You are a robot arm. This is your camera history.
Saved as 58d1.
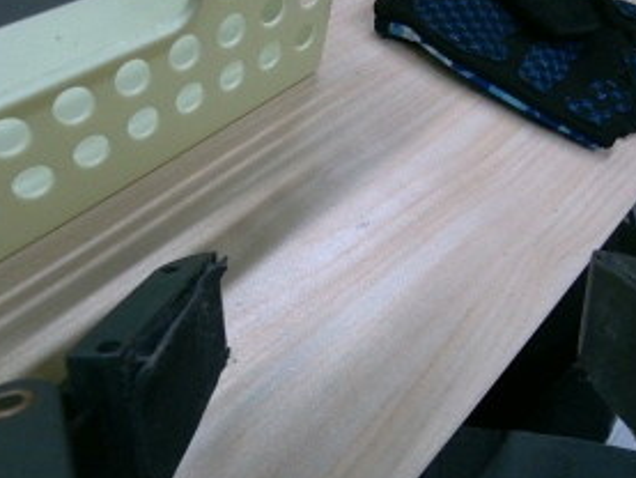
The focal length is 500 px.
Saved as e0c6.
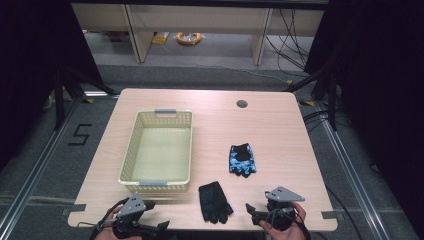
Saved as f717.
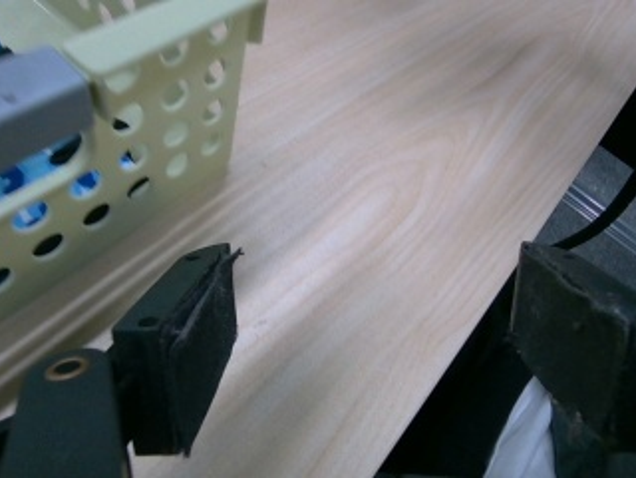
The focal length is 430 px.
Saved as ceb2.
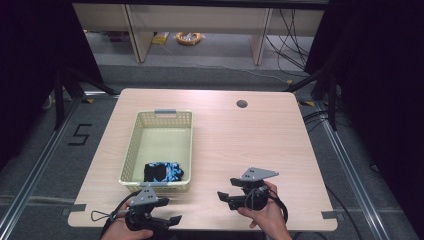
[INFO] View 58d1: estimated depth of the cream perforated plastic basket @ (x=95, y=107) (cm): 12
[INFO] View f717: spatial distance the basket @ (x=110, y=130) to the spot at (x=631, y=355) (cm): 12
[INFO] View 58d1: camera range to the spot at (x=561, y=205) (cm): 17
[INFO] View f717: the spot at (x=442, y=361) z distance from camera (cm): 15
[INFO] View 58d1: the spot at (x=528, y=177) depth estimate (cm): 17
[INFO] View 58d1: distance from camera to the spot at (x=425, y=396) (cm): 13
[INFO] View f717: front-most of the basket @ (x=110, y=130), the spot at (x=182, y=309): spot at (x=182, y=309)
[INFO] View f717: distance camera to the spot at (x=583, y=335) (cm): 7
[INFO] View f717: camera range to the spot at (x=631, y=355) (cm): 6
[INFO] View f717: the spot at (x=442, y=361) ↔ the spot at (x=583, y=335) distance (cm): 9
